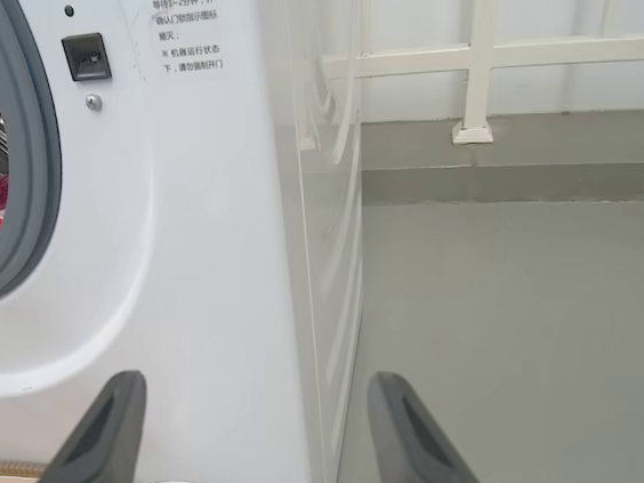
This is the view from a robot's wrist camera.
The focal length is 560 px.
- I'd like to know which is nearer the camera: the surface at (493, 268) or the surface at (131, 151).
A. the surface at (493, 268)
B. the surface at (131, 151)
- B
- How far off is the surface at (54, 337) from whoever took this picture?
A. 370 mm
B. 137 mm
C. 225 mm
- A
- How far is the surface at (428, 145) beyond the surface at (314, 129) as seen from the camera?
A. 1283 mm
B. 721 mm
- B
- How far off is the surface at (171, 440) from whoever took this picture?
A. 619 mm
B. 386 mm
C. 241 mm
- B
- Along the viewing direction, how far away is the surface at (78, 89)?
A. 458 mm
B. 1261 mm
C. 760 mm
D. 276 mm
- D
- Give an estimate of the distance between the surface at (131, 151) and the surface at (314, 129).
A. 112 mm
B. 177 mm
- A
